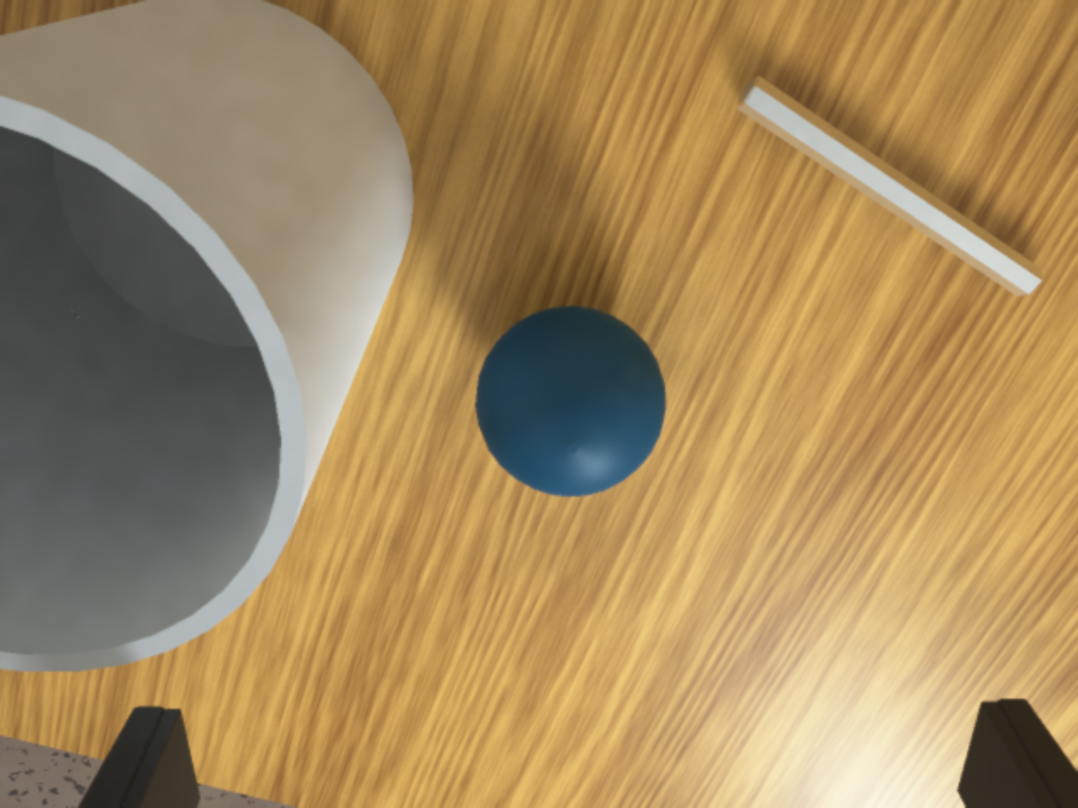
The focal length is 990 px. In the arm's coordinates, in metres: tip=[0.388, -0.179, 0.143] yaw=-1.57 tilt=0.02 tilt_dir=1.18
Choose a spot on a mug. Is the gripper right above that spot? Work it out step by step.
Mug: at (152, 330)
Spot straight below the gripper: (570, 491)
Gap right in the picture ≈ -0.089 m
Gap up in the picture ≈ 0.024 m
Picture right, in the arm's axes = (cos(yaw), sin(yaw)) = (cos(-1.57), sin(-1.57)) = (0.001, -1.000)
Picture up, in the arm's axes = (-sin(yaw), cos(yaw)) = (1.000, 0.001)
Move = gap right × picture right + gap up × picture up = -0.089 × (0.001, -1.000) + 0.024 × (1.000, 0.001) = (0.024, 0.089) m
Goal = tip + move = (0.388, -0.179) + (0.024, 0.089) = (0.412, -0.090) m
Distance to move = √(0.024² + 0.089²) = 0.092 m
Lined up (within 0.02 m)? 0.092 ≥ 0.02, so no
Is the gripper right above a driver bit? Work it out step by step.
Driver bit: at (886, 186)
Spot straight below the gripper: (570, 491)
Gap right in the picture ≈ 0.065 m
Gap up in the picture ≈ 0.055 m
Picture right, in the arm's axes = (cos(yaw), sin(yaw)) = (cos(-1.57), sin(-1.57)) = (0.001, -1.000)
Picture up, in the arm's axes = (-sin(yaw), cos(yaw)) = (1.000, 0.001)
Move = gap right × picture right + gap up × picture up = 0.065 × (0.001, -1.000) + 0.055 × (1.000, 0.001) = (0.055, -0.065) m
Goal = tip + move = (0.388, -0.179) + (0.055, -0.065) = (0.443, -0.244) m
Distance to move = √(0.055² + (-0.065)²) = 0.085 m
Lined up (within 0.02 m)? 0.085 ≥ 0.02, so no
